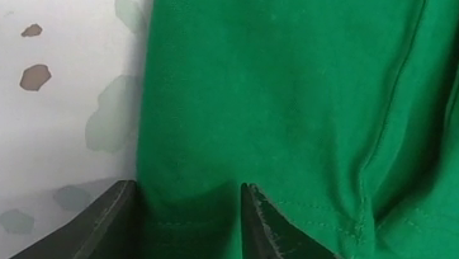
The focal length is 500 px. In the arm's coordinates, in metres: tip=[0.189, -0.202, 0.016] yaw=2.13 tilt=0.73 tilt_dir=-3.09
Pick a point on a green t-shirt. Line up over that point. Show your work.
Green t-shirt: at (346, 31)
Spot straight below the gripper: (181, 186)
Offset right in the picture ≈ 0.064 m
Offset up in the picture ≈ 0.046 m
Picture right, in the arm's axes = (cos(yaw), sin(yaw)) = (cos(2.13), sin(2.13)) = (-0.531, 0.848)
Picture up, in the arm's axes = (-sin(yaw), cos(yaw)) = (-0.848, -0.531)
Move = offset right × picture right + offset up × picture up = 0.064 × (-0.531, 0.848) + 0.046 × (-0.848, -0.531) = (-0.073, 0.030) m
New position = tip + move = (0.189, -0.202) + (-0.073, 0.030) = (0.116, -0.172) m
Distance to move = √((-0.073)² + 0.030²) = 0.079 m
Already lined up (within 0.02 m)? 0.079 ≥ 0.02, so no
